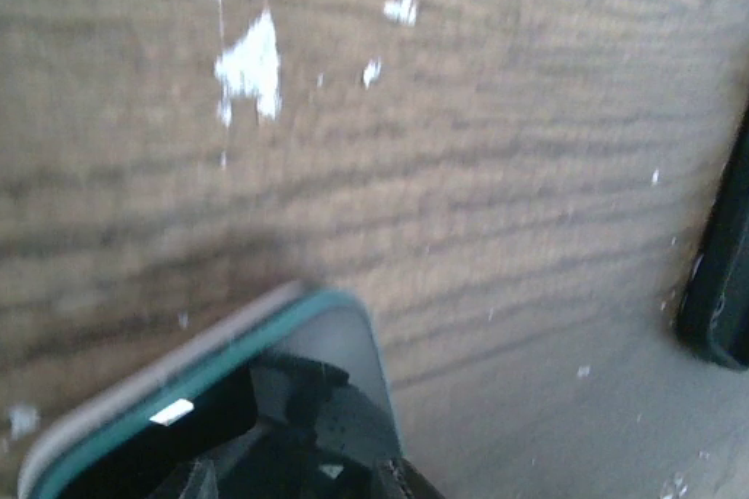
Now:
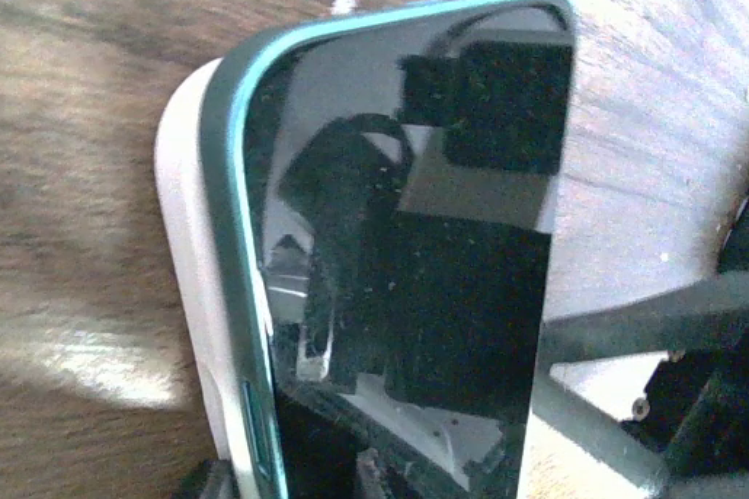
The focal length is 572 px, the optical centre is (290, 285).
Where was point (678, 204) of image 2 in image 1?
[585, 320]
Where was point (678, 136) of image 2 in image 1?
[556, 268]
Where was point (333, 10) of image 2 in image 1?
[13, 433]
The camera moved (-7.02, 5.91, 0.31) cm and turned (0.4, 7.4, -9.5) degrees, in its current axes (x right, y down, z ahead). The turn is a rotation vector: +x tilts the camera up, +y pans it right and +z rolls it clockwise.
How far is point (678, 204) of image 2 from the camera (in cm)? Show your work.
In image 1: (585, 320)
Lens distortion: small
With the camera's turn undone = (585, 320) rotated by (-0.4, -7.4, 9.5) degrees = (488, 362)
Shift in x = 488 - 678 = -190 px
Pixels from centre = 488 - 290 = 198 px
Depth = (focal length * move right - pixels from centre * move ahead) / shift = (572 * (-7.02) - 198 * 0.31) / (-190) = (-4015.44 - 61.38) / (-190) = -4076.82 / (-190) = 21.5 cm
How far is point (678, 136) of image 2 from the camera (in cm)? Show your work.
In image 1: (556, 268)
Lens distortion: small
With the camera's turn undone = (556, 268) rotated by (-0.4, -7.4, 9.5) degrees = (470, 309)
Shift in x = 470 - 678 = -208 px
Pixels from centre = 470 - 290 = 180 px
Depth = (focal length * move right - pixels from centre * move ahead) / shift = (572 * (-7.02) - 180 * 0.31) / (-208) = (-4015.44 - 55.8) / (-208) = -4071.24 / (-208) = 19.6 cm
